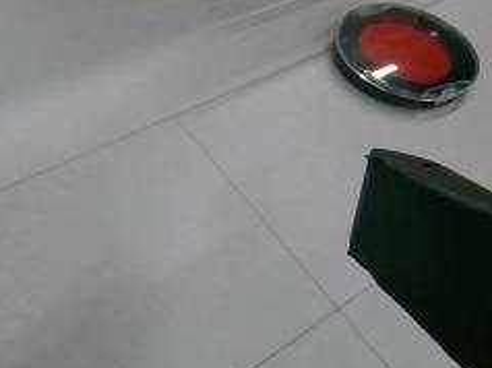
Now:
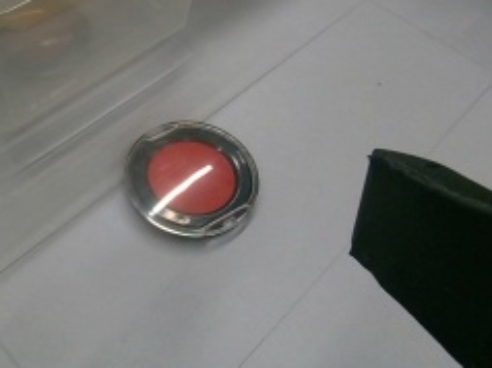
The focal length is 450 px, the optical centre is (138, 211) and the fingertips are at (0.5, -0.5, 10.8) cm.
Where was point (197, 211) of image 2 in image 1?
[410, 81]
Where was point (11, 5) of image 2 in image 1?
out of view
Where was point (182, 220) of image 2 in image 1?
[396, 84]
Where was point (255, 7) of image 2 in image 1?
out of view
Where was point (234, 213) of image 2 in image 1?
[454, 85]
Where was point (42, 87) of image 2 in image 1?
out of view
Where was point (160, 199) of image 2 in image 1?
[371, 65]
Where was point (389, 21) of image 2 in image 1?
out of view
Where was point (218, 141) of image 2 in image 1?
[434, 26]
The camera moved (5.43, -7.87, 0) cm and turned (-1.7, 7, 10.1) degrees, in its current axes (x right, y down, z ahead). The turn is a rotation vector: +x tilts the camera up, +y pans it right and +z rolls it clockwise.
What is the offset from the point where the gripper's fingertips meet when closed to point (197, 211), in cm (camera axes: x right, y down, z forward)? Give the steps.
In image 1: (410, 81)
Lens distortion: small
Without the rotation = (410, 81) rotated by (1.7, -7, -10.1) degrees = (316, 36)
Shift in y = 36 - 211 = -175 px
Pixels from centre = 36 - 211 = -175 px
Depth = (focal length * move down - pixels from centre * move ahead) / shift = (450 * (-7.87) - (-175) * 0) / (-175) = (-3541.5 - 0) / (-175) = -3541.5 / (-175) = 20.2 cm
Right of the camera = (x - centre x) * depth / focal length = (197 - 138) * 20.2 / 450 = 2.6 cm
Down from the camera = (y - centre y) * depth / focal length = (211 - 211) * 20.2 / 450 = 0.0 cm
From the fingertips = (right, down, depth) - fingertips = (2.6, 0.0, 20.2) - (0.5, -0.5, 10.8) = (2.1, 0.5, 9.4) cm
Is that point where the fingertips would close? no
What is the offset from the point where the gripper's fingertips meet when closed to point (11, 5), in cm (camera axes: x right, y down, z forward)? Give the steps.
In image 1: out of view, so can't triangulate
Estimated depth ~ 13.3 cm
Right of the camera = (x - centre x) * depth / focal length = (11 - 138) * 13.3 / 450 = -3.8 cm
Down from the camera = (y - centre y) * depth / focal length = (5 - 211) * 13.3 / 450 = -6.1 cm
From the fingertips = (right, down, depth) - fingertips = (-3.8, -6.1, 13.3) - (0.5, -0.5, 10.8) = (-4.3, -5.6, 2.5) cm
Is that point where the fingertips would close? no
